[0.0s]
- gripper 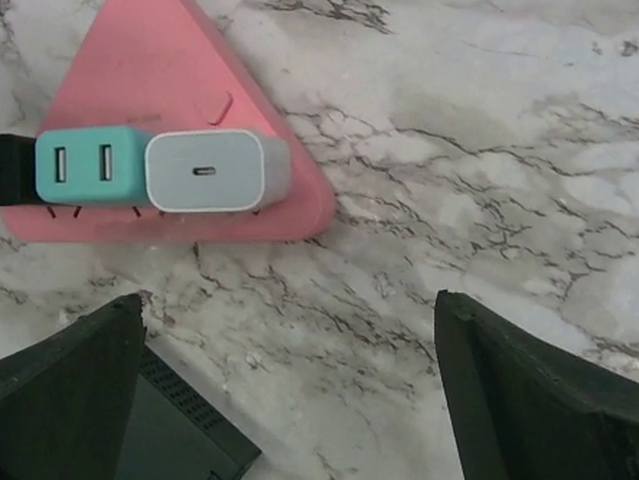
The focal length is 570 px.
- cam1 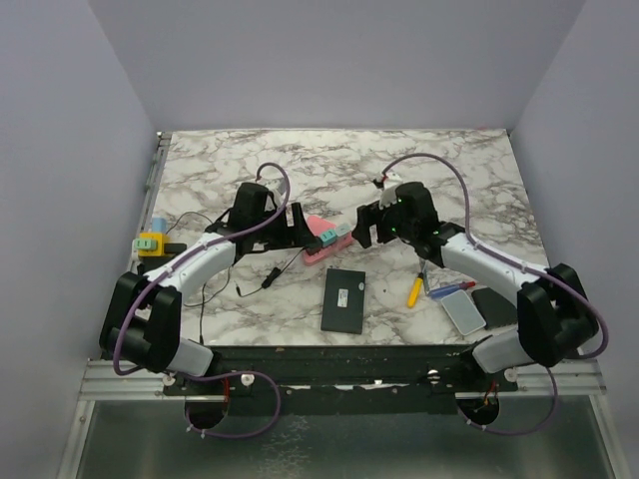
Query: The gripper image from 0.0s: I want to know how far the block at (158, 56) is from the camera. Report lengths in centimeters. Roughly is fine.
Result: 23 cm
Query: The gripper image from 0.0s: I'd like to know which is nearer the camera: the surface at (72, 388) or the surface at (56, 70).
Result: the surface at (72, 388)
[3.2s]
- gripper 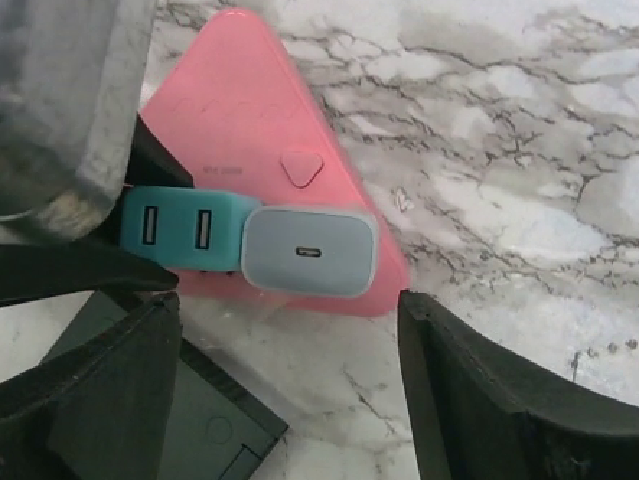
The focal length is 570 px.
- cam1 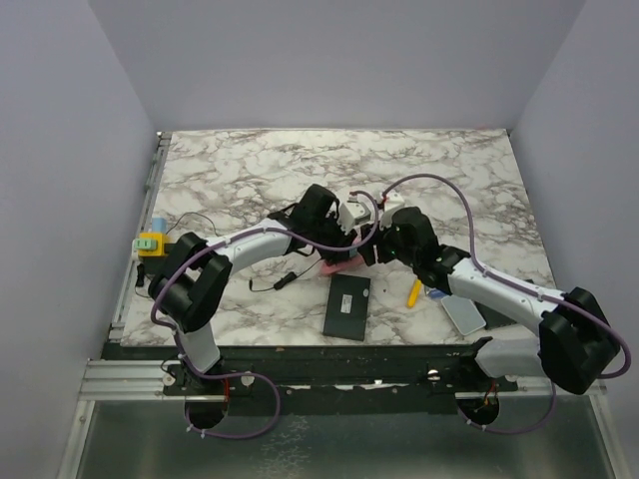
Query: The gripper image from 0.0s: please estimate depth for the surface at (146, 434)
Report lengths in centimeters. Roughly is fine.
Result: 24 cm
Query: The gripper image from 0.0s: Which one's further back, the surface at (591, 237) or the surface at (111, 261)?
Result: the surface at (111, 261)
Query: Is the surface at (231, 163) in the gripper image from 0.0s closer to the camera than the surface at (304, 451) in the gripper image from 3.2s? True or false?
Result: true
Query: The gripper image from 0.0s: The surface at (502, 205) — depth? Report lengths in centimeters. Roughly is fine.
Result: 24 cm
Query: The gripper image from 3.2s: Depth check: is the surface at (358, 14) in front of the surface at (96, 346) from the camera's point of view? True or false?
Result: false
